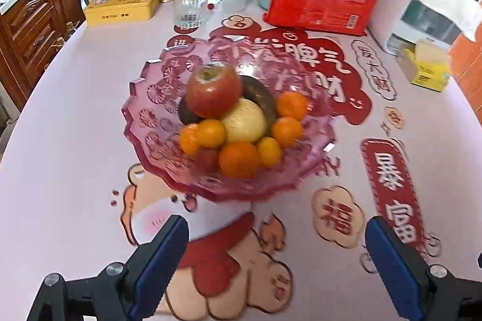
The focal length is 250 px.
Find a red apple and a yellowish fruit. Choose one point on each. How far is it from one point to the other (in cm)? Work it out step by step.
Red apple: at (213, 90), depth ≈ 25.0 cm
Yellowish fruit: at (245, 123), depth ≈ 28.6 cm
Offset in the image plane ≈ 4.4 cm
Depth offset = 28.6 − 25.0 = 3.6 cm
Total distance = √(offset in the image plane² + depth offset²) = √(4.4² + 3.6²) = 5.7 cm
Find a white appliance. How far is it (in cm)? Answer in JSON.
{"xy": [422, 3], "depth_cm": 44.9}
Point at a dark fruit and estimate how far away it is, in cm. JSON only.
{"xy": [254, 90], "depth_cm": 35.4}
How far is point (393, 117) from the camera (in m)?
0.468
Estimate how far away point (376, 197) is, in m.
0.359
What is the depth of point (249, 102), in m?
0.304
